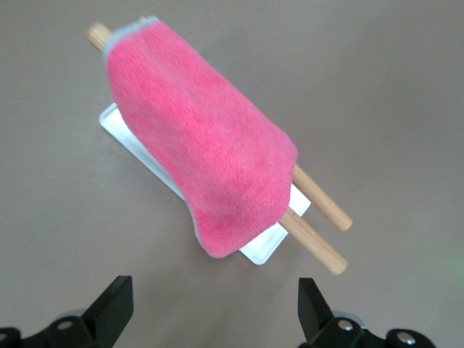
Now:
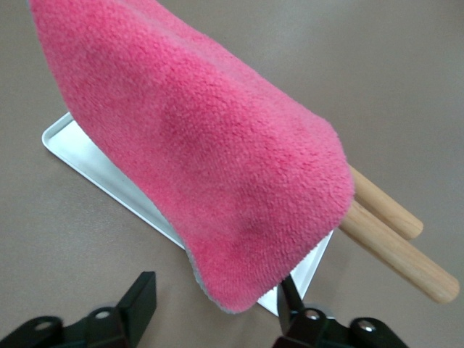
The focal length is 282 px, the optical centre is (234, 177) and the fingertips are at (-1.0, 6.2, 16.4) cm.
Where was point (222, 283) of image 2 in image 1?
[210, 240]
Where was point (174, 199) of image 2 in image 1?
[185, 184]
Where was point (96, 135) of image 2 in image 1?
[139, 137]
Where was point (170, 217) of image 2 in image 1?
[183, 193]
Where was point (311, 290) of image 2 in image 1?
[280, 249]
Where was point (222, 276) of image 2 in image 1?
[210, 236]
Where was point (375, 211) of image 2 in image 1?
[320, 210]
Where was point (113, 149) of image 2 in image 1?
[149, 146]
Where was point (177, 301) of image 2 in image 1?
[184, 242]
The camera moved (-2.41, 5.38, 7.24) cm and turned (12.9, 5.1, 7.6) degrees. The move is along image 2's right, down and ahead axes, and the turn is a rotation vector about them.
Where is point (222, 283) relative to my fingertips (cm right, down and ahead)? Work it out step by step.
In image 1: (210, 240)
Lens distortion: small
Corrected for the turn = (210, 240) rotated by (-12.9, -5.1, -7.6) degrees = (195, 317)
Shift in y = 317 - 283 = 34 px
Pixels from centre = 317 - 177 = 140 px
Depth = (focal length * move down - pixels from centre * move ahead) / shift = (282 * 5.38 - 140 * 7.24) / 34 = (1517.16 - 1013.6) / 34 = 503.56 / 34 = 14.8 cm
Right of the camera = (x - centre x) * depth / focal length = (222 - 234) * 14.8 / 282 = -0.6 cm
Down from the camera = (y - centre y) * depth / focal length = (283 - 177) * 14.8 / 282 = 5.6 cm
From the fingertips = (right, down, depth) - fingertips = (-0.6, 5.6, 14.8) - (-1.0, 6.2, 16.4) = (0.4, -0.6, -1.6) cm
Would closing now pinch that exact spot? yes
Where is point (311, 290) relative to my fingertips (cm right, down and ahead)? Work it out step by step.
In image 1: (280, 249)
Lens distortion: small
Corrected for the turn = (280, 249) rotated by (-12.9, -5.1, -7.6) degrees = (271, 315)
Shift in x = 271 - 311 = -40 px
Pixels from centre = 271 - 234 = 37 px
Depth = (focal length * move right - pixels from centre * move ahead) / shift = (282 * (-2.41) - 37 * 7.24) / (-40) = (-679.62 - 267.88) / (-40) = -947.5 / (-40) = 23.7 cm
Right of the camera = (x - centre x) * depth / focal length = (311 - 234) * 23.7 / 282 = 6.5 cm
Down from the camera = (y - centre y) * depth / focal length = (290 - 177) * 23.7 / 282 = 9.5 cm
From the fingertips = (right, down, depth) - fingertips = (6.5, 9.5, 23.7) - (-1.0, 6.2, 16.4) = (7.5, 3.3, 7.3) cm
Would closing now pinch that exact spot? no
